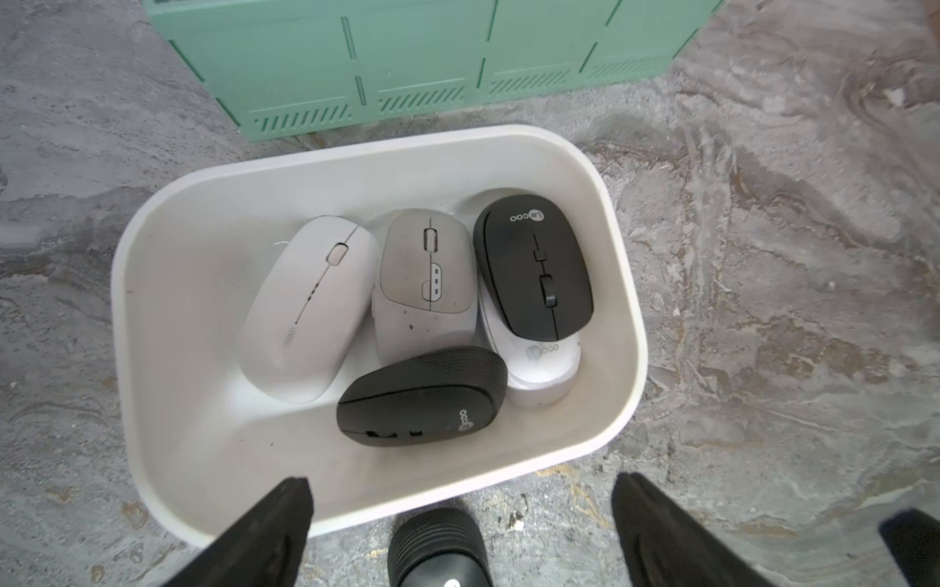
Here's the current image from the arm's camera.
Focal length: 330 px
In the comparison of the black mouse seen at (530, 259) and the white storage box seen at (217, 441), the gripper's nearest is the black mouse.
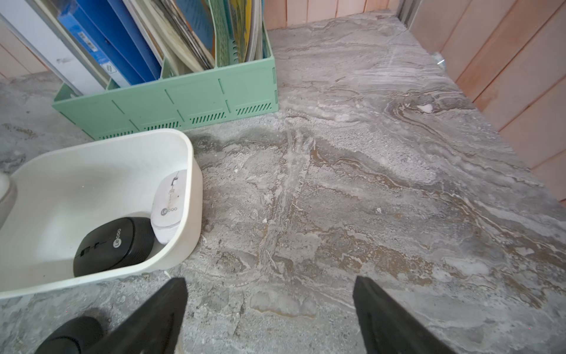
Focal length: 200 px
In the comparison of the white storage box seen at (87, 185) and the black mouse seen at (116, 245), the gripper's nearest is the black mouse.
